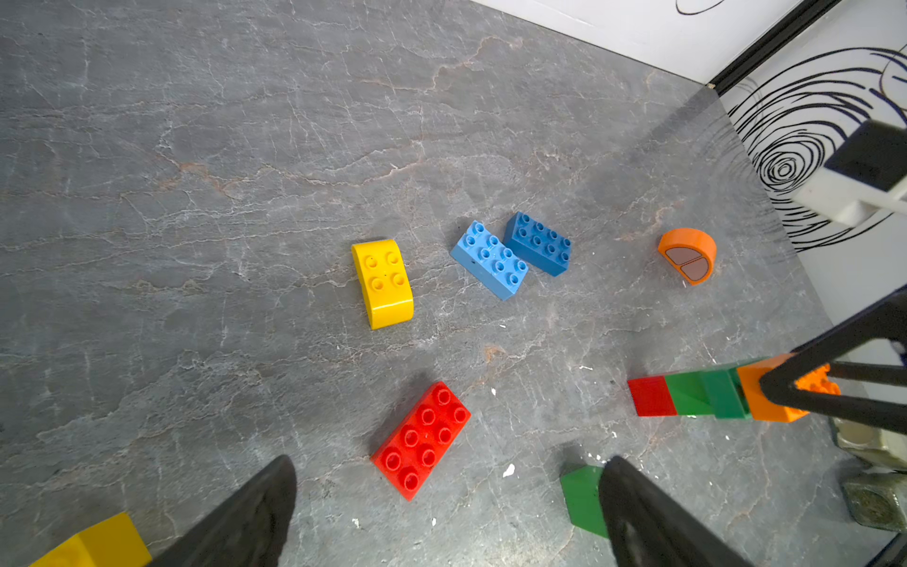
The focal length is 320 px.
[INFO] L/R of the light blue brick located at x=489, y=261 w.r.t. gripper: right
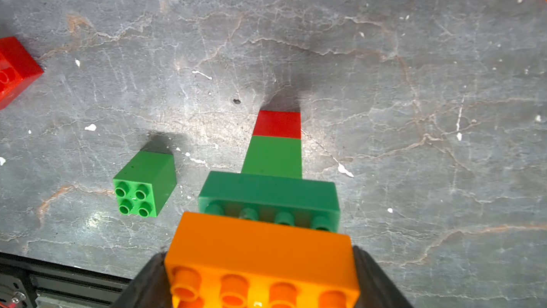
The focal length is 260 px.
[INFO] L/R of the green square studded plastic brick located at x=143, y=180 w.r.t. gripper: left
